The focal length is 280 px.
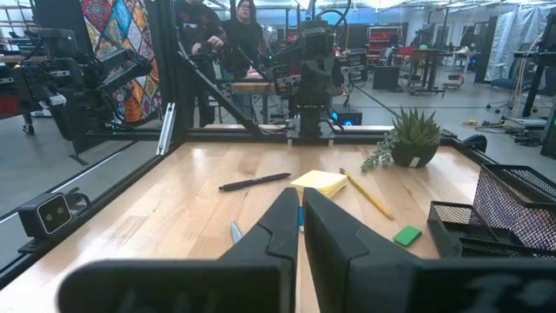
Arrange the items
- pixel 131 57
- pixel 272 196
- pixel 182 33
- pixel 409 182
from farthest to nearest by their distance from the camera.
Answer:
pixel 131 57 → pixel 182 33 → pixel 409 182 → pixel 272 196

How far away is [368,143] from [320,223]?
0.707m

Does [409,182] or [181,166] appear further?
[181,166]

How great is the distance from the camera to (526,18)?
131.30 inches

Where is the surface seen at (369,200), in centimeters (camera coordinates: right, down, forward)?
(15.4, 7.5, 48.0)

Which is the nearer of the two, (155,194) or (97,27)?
(155,194)

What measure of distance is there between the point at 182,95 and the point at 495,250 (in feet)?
2.357

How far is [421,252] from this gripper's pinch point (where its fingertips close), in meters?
0.318

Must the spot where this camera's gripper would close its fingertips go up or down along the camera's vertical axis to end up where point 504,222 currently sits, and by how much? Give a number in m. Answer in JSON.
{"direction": "down", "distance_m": 0.056}

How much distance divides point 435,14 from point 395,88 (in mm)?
1145

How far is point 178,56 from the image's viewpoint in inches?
28.50

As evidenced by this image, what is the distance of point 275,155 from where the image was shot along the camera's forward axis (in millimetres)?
678

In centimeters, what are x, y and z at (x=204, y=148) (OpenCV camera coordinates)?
(-19.2, -2.0, 73.0)

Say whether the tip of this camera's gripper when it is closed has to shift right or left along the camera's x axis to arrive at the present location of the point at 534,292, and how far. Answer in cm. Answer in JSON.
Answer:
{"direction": "right", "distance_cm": 2.2}

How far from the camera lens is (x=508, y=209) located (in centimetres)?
30.4

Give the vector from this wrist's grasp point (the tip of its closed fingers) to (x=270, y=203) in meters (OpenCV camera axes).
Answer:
(-0.025, 0.059, 0.363)

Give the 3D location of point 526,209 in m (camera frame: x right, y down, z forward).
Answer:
(0.245, 0.053, 0.278)

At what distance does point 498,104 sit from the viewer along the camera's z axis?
12.659 ft

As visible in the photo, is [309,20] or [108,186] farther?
[309,20]

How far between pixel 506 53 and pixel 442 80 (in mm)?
797

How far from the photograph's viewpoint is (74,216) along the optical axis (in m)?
0.419

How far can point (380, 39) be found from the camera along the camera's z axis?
4.124m

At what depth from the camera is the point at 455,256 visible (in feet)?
0.956

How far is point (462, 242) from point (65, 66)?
2.916 ft

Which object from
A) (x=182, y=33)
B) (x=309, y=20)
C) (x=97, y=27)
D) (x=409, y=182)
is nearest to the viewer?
(x=409, y=182)

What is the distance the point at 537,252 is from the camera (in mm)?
284

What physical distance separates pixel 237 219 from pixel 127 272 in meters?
0.406
